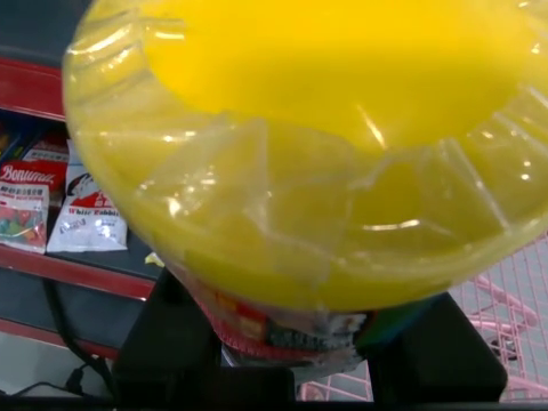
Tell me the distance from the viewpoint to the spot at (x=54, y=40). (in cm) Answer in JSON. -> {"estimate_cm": 29.7}
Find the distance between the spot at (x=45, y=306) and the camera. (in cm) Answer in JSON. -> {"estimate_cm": 97.1}
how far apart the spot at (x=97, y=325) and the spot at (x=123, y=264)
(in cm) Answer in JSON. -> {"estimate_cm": 44.4}
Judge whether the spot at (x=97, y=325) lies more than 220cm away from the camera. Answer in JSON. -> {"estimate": false}
